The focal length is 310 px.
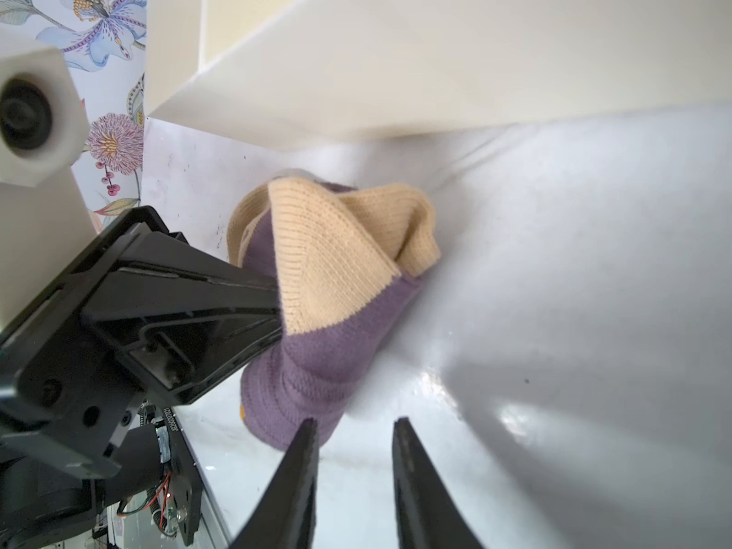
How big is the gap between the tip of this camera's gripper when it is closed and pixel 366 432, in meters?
0.047

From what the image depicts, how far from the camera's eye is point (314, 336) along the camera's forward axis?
100 mm

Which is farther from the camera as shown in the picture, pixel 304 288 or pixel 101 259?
pixel 101 259

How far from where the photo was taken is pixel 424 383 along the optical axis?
0.116 m

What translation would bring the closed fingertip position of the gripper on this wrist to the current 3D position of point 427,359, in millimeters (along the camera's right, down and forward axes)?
(27, -18, 19)

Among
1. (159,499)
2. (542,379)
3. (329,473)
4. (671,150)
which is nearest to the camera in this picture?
(671,150)

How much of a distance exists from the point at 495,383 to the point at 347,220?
65mm

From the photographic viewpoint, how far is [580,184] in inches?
3.04

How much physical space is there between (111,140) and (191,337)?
1.838ft

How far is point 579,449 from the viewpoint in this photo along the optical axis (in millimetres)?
84

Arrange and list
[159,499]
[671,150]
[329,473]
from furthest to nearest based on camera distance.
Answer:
[159,499] → [329,473] → [671,150]

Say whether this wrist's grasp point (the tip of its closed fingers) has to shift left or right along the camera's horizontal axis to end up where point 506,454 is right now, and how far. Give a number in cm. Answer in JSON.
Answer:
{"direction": "right", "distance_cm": 4.7}

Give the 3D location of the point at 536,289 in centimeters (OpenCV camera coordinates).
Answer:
(4.7, 0.4, 8.7)

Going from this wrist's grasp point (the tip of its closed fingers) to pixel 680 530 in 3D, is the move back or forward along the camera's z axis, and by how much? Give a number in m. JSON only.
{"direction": "back", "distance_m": 0.024}

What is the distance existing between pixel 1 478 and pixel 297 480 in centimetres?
35.9

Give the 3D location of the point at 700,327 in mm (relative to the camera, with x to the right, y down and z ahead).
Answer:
(69, 10, 67)

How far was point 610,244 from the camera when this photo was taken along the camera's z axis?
75mm

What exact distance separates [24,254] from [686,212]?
19.8cm

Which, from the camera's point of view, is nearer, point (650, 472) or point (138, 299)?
point (650, 472)

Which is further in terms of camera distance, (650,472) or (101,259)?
(101,259)

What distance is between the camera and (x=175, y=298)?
114 mm

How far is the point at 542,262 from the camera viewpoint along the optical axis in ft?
0.280

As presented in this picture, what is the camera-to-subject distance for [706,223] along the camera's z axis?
0.064 m

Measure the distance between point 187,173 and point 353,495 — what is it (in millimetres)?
312

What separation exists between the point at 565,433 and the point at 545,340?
0.023m

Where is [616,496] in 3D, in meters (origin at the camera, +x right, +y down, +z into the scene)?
(0.060, 0.050, 0.079)

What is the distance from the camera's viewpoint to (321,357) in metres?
0.102
